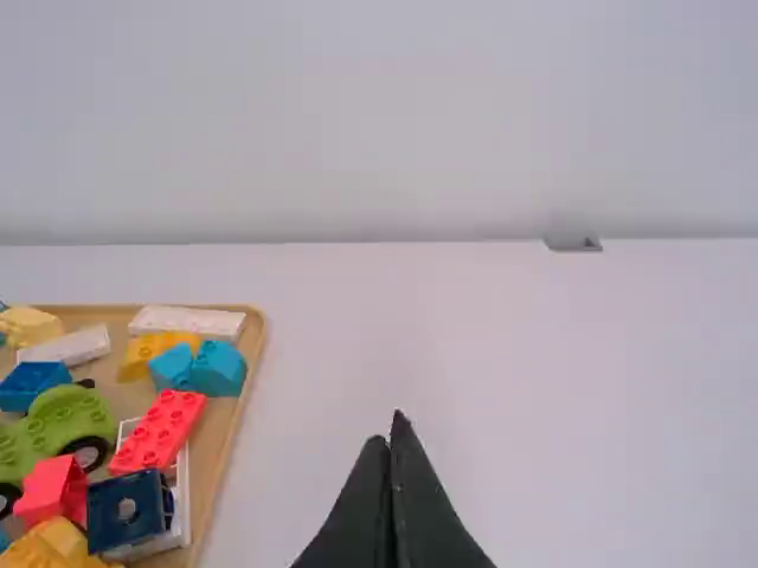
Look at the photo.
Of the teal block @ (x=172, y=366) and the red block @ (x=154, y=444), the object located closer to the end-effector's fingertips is the red block.
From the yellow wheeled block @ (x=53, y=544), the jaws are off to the right as seen in the photo.
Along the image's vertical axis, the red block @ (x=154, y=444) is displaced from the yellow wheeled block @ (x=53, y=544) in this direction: up.
